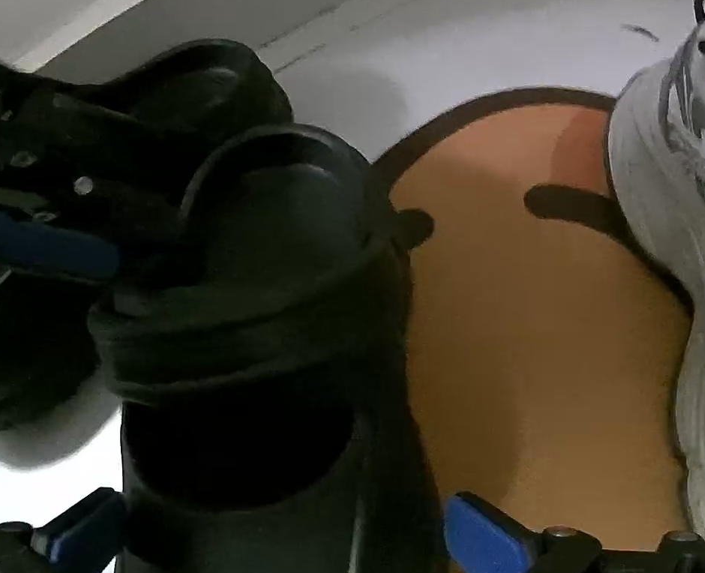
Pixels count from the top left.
- camera range to the surface at (587, 115) (mm): 292
- the surface at (700, 389) depth estimate (mm): 187
- sensor-to-surface at (274, 1) distance (mm): 346
- more distant: the surface at (61, 391) or the surface at (371, 133): surface at (371, 133)
